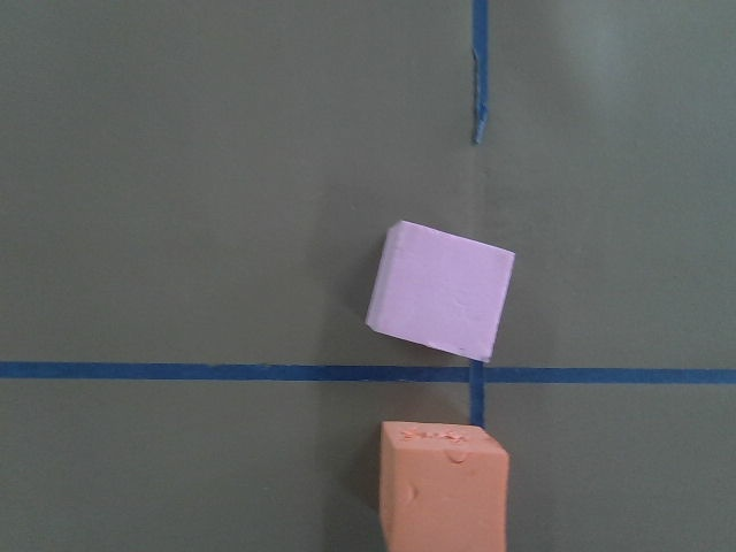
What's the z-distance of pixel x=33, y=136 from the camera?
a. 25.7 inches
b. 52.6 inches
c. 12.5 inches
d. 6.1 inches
c.
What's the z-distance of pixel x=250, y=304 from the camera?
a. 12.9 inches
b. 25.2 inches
a.
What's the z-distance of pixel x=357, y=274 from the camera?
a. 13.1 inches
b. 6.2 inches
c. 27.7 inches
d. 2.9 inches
a.
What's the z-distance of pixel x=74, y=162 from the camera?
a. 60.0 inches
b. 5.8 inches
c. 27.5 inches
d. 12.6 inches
d.
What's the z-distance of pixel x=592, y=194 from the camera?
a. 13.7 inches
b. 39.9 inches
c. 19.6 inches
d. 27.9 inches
a.
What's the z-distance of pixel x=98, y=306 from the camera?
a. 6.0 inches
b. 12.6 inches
b.
